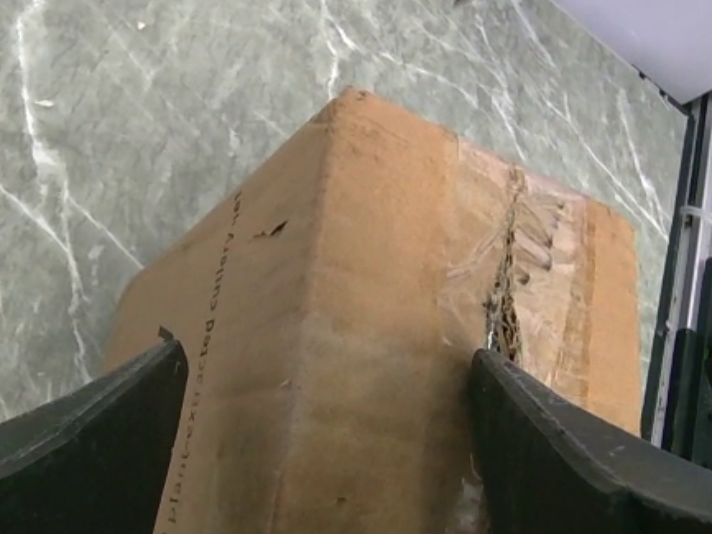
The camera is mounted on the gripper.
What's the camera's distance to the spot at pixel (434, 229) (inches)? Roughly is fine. about 6 in
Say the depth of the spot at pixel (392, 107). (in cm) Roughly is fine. about 15 cm
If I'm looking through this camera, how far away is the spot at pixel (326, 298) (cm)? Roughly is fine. about 13 cm
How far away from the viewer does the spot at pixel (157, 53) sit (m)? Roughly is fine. about 0.37 m
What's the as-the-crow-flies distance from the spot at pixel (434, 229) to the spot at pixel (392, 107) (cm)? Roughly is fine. about 3 cm
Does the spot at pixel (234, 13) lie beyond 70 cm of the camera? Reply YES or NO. NO
